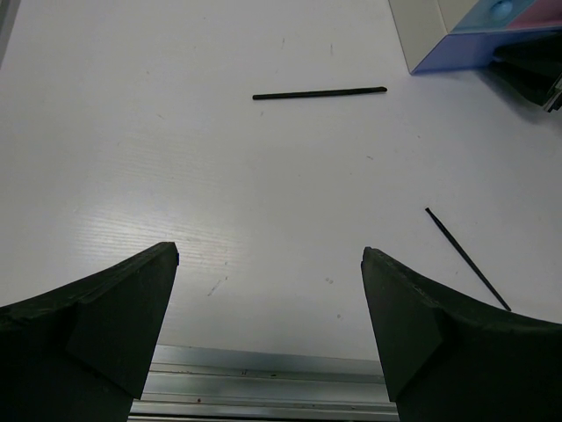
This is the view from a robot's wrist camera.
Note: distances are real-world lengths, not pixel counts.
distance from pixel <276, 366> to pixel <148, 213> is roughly 215 mm
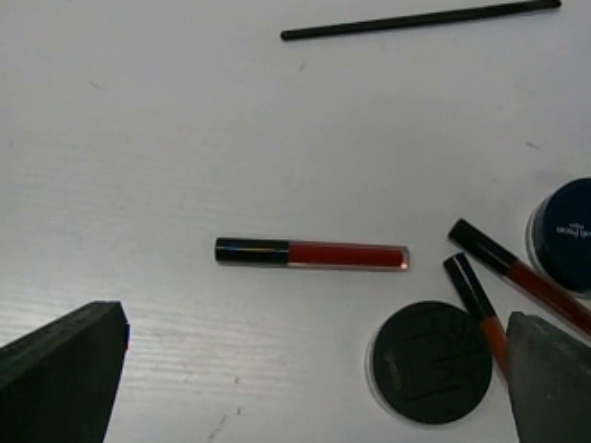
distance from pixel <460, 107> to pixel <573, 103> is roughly 72 mm
